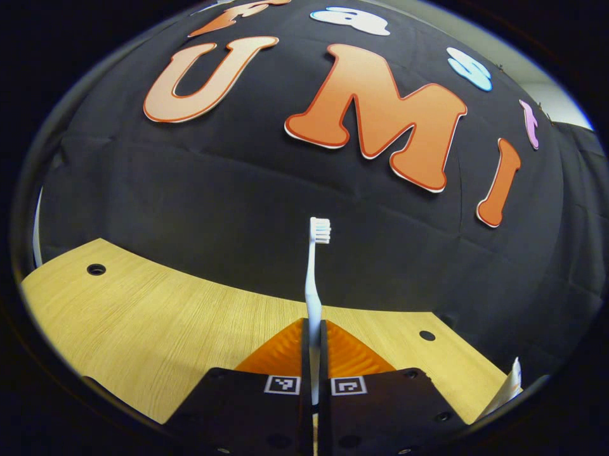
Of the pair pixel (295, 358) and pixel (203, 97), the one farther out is pixel (203, 97).
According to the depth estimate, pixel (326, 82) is 0.32 meters from the camera.
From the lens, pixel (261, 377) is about 0.06 meters away.
